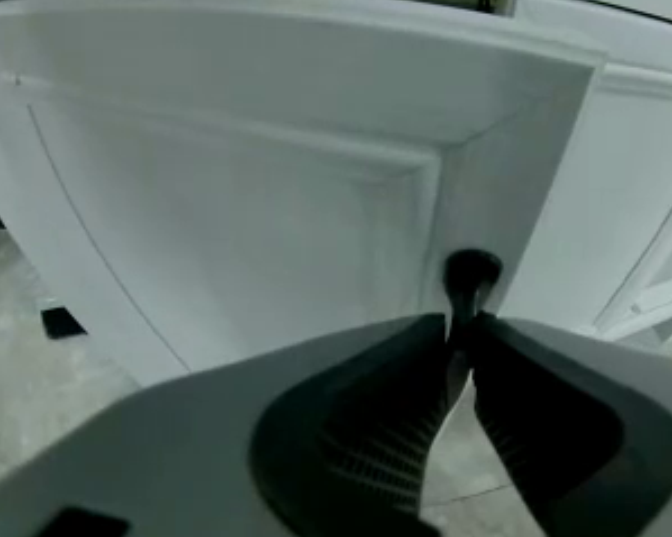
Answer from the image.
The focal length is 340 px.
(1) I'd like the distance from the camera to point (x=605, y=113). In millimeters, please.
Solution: 149
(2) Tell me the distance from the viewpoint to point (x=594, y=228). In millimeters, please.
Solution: 238
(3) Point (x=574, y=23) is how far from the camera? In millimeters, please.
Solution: 108
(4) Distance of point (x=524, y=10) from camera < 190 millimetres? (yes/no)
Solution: Yes.
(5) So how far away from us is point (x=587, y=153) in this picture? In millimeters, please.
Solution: 175
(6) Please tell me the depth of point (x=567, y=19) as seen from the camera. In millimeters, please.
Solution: 107
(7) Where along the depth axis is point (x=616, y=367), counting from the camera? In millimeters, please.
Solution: 61
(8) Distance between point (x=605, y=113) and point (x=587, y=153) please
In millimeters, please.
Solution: 33
